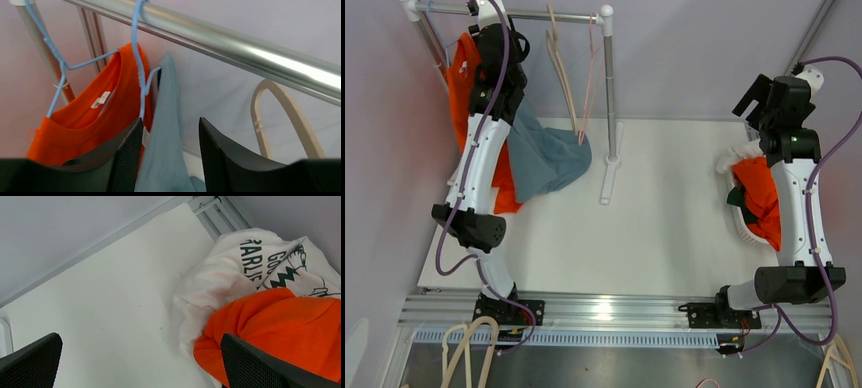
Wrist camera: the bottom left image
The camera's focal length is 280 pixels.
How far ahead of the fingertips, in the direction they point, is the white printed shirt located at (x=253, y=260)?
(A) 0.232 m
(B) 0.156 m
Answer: (A)
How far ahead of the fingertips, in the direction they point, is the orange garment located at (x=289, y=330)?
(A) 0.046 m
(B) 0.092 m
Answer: (B)
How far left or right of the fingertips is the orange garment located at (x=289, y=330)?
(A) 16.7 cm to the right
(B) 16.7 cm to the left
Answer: (A)
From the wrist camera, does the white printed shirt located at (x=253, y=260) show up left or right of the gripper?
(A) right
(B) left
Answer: (A)
